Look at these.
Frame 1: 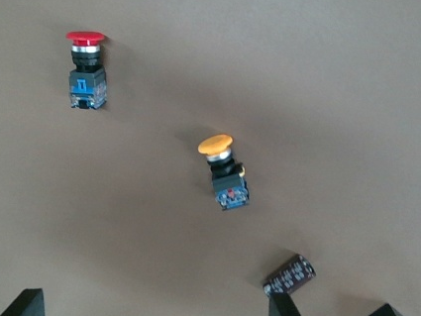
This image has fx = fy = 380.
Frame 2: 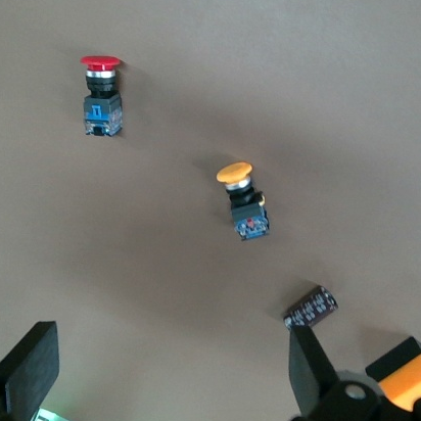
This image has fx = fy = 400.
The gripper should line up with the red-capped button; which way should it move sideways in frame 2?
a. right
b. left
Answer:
b
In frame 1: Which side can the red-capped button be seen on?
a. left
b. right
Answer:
a
